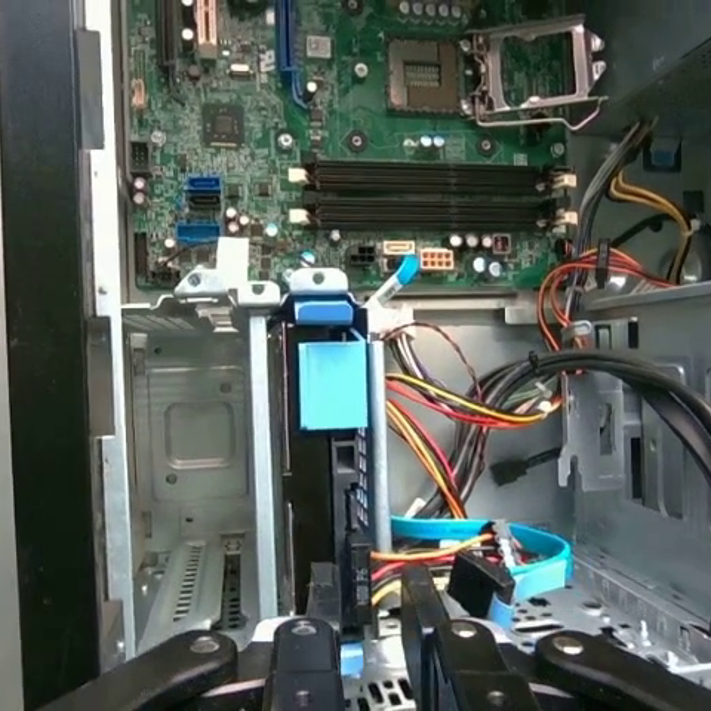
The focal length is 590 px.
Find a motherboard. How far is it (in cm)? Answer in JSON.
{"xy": [304, 129], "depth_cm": 31.1}
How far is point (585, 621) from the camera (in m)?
0.239
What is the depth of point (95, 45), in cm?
15.2
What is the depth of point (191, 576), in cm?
25.6
